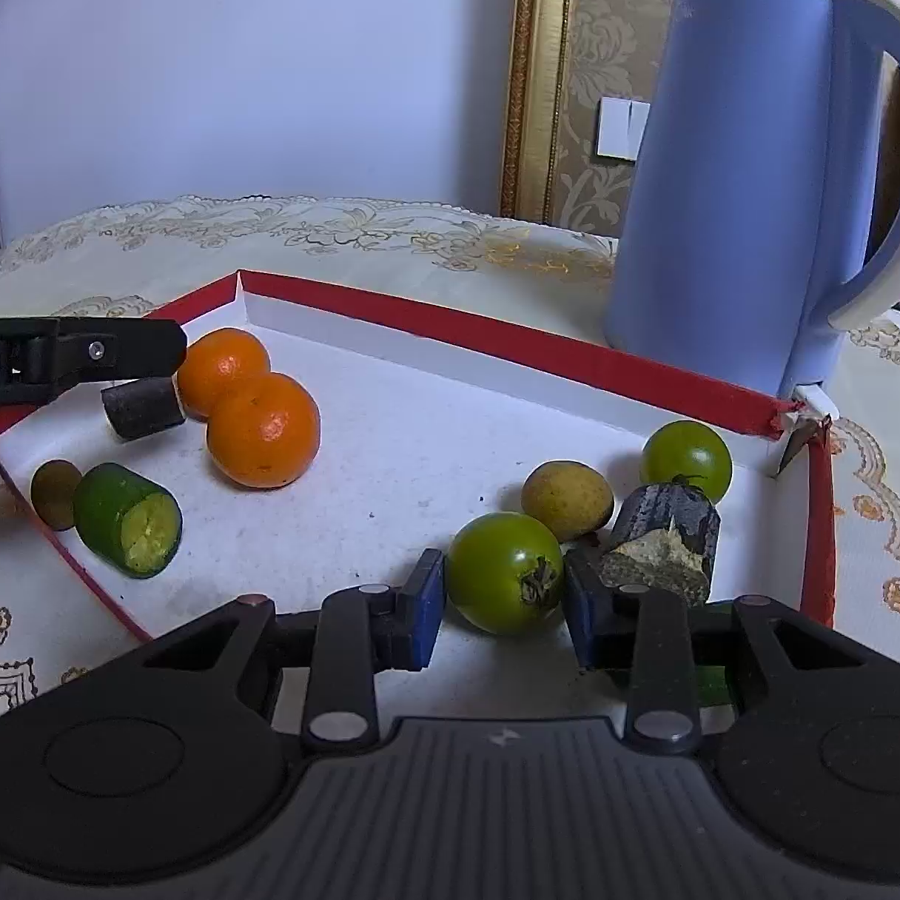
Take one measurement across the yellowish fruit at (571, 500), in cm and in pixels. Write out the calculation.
Real size ≈ 2.9 cm
Edges: (534, 470), (602, 525)
Size in the image = sqrt((602 - 534)^2 + (525 - 470)^2) = 87 px
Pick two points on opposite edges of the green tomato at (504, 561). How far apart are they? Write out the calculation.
Real size ≈ 3.1 cm
Edges: (504, 512), (504, 633)
Size in the image = 633 - 512 = 121 px
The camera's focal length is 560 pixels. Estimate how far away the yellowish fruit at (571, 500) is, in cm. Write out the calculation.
Depth = focal length * real size / size in the image = 560 * 2.9 / 87 = 18.7 cm
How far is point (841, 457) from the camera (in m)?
0.244
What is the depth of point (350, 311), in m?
0.281
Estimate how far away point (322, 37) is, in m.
0.709
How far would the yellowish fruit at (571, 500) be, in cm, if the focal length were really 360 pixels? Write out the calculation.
Depth = focal length * real size / size in the image = 360 * 2.9 / 87 = 12.0 cm
